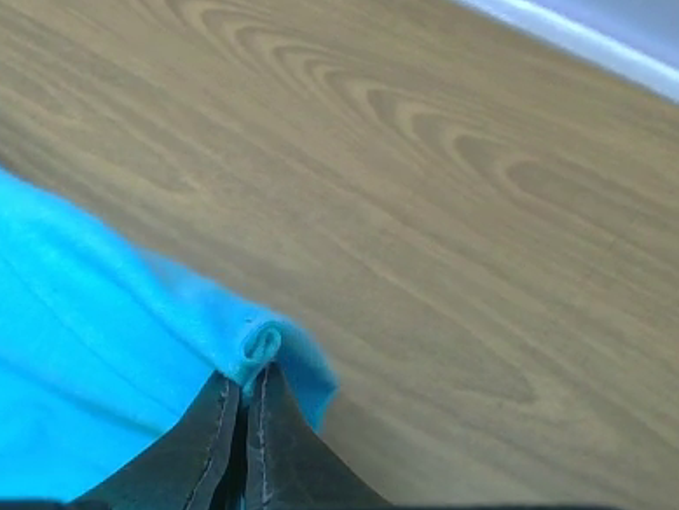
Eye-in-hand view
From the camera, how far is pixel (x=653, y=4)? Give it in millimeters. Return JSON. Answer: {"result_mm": 286}
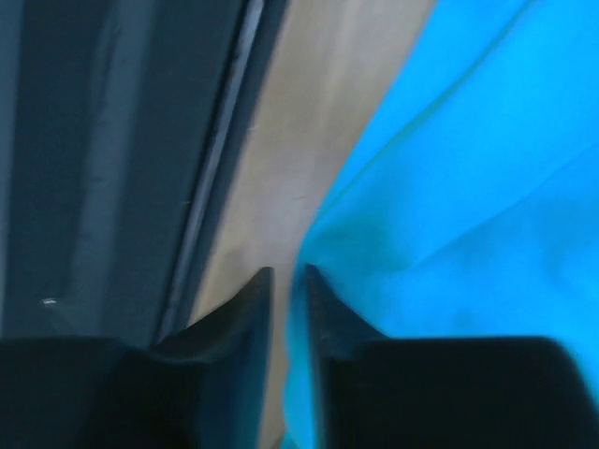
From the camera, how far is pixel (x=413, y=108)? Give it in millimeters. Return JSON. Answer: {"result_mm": 158}
